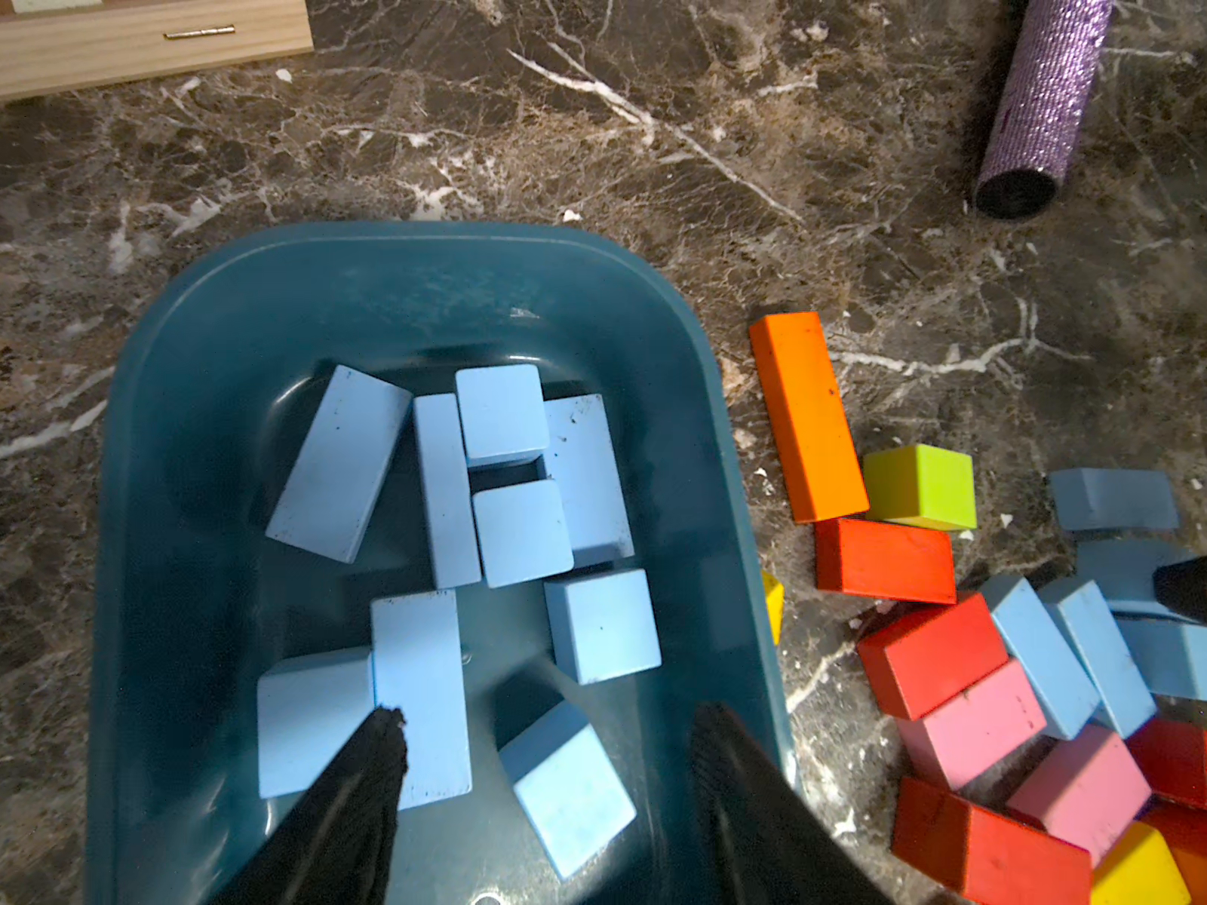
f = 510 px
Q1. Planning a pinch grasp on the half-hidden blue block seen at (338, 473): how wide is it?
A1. 3 cm

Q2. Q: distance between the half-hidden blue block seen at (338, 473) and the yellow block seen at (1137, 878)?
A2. 36 cm

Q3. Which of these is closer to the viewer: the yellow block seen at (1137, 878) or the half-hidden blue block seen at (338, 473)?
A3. the half-hidden blue block

